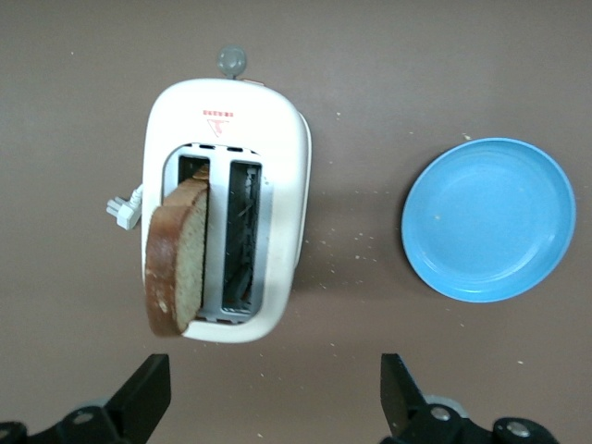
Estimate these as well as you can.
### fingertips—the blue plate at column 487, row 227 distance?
0.370 m

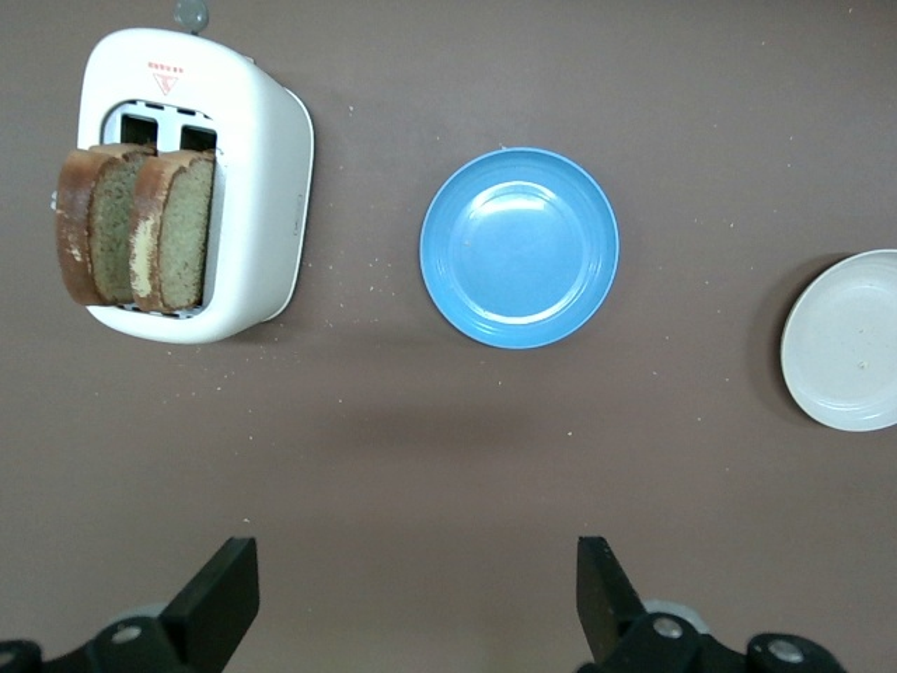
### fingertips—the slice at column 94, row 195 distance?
0.300 m

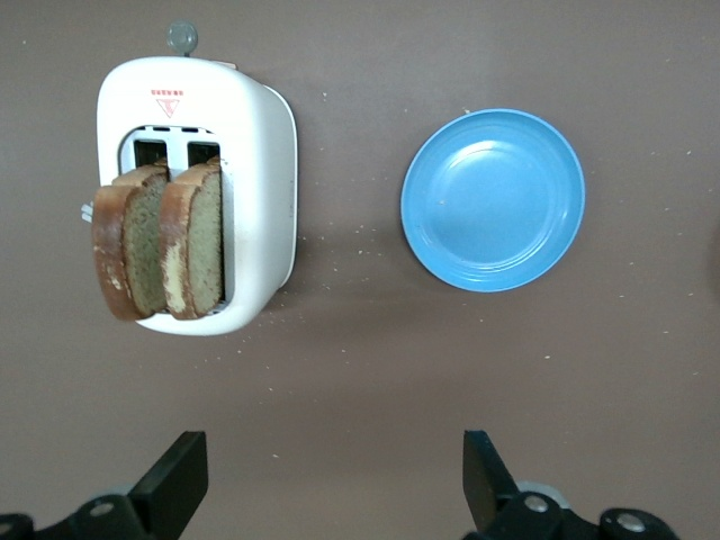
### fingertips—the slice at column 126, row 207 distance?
0.213 m

